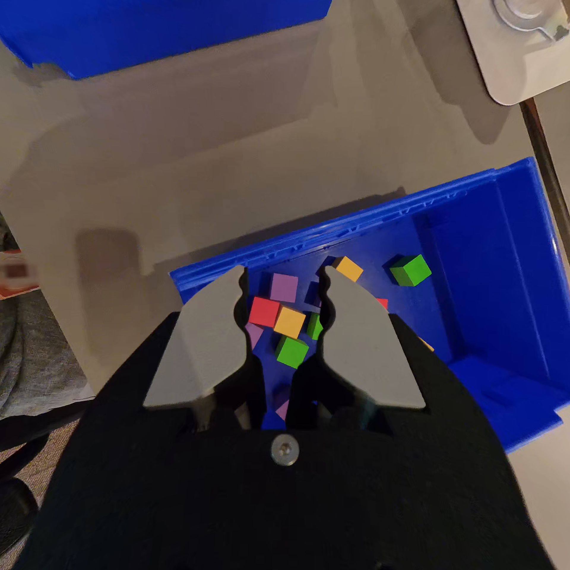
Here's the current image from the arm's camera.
1. In this picture, how far from the camera is point x=318, y=187?
26.4 cm
2. Point x=346, y=63 and point x=105, y=338: distance?
38.6 cm
3. Range to point x=409, y=284?
25.9 cm
